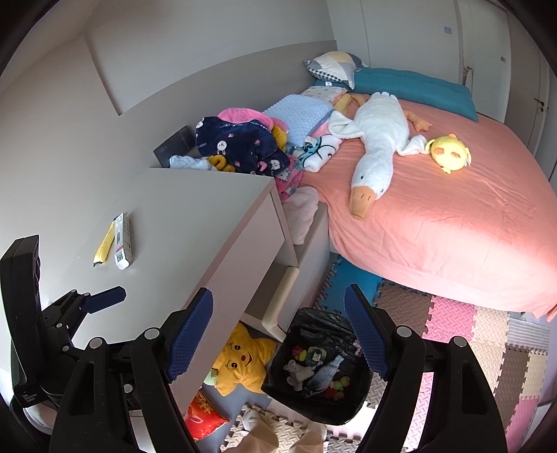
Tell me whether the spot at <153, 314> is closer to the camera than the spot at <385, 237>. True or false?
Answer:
true
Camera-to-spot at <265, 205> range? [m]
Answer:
0.396 meters
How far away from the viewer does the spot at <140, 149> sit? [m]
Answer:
0.559 meters
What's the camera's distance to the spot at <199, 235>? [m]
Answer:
0.342 meters
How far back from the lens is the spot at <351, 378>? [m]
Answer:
0.683 meters
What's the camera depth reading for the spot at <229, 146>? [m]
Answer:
0.606 meters
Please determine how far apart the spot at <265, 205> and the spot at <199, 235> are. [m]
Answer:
0.133 meters
